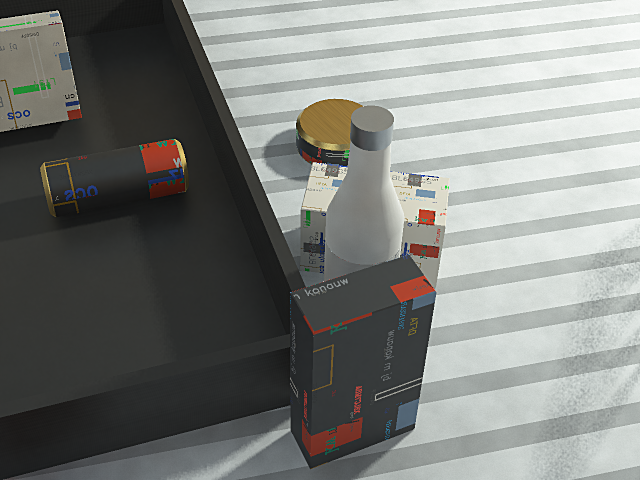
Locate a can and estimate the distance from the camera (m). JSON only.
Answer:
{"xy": [325, 131], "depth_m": 0.958}

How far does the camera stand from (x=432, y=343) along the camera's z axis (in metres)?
0.809

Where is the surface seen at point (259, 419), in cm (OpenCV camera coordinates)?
(-4.8, 14.3, 75.0)

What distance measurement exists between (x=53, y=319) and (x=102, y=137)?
25.3 centimetres

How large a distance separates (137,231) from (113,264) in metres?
0.047

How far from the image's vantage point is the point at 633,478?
719mm

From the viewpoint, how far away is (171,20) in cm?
109.3

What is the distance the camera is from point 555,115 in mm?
1044

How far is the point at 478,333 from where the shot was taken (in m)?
0.818

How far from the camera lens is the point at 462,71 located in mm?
1101

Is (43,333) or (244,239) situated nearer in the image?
(43,333)

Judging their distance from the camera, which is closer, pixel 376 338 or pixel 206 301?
pixel 376 338

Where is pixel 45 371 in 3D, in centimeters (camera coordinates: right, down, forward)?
(-22.7, 10.9, 77.5)

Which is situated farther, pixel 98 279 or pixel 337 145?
pixel 337 145

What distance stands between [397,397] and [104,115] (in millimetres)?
502

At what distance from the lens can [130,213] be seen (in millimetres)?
912

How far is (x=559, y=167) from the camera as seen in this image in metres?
0.980

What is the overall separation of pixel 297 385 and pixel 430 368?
0.154 meters
